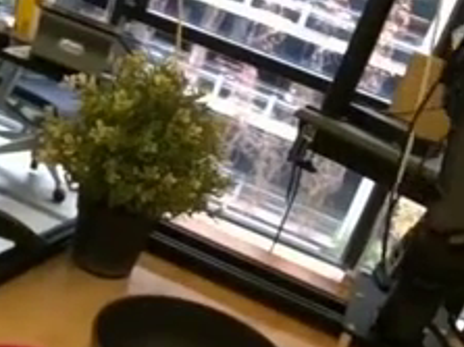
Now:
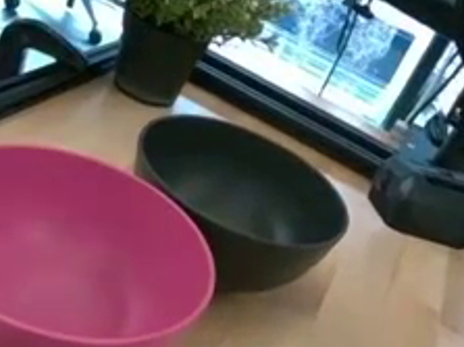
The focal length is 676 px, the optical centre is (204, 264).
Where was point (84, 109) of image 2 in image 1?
[44, 286]
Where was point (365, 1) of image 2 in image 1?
[307, 157]
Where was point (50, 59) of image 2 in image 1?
[9, 243]
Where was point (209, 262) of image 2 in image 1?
out of view
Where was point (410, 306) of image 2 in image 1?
out of view
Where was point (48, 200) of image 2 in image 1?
out of view
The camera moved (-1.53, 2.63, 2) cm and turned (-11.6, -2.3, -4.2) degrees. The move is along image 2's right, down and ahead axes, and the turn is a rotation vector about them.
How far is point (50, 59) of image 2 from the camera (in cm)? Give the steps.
Same point in image 1: (9, 243)
Lens distortion: small
Corrected for the turn = (9, 243) rotated by (11.6, 2.3, 4.2) degrees = (40, 91)
Shift in y = 91 − 59 = 32 px
Pixels from centre = 91 − 264 = -173 px
Depth = (focal length × move down − pixels from centre × move ahead) ÷ shift = (676 × 2.63 − (-173) × 2) ÷ 32 = (1777.88 − (-346)) ÷ 32 = 2123.88 ÷ 32 = 66.4 cm
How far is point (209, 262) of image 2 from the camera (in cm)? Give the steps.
Same point in image 1: out of view, so can't triangulate
Depth ≈ 35.4 cm
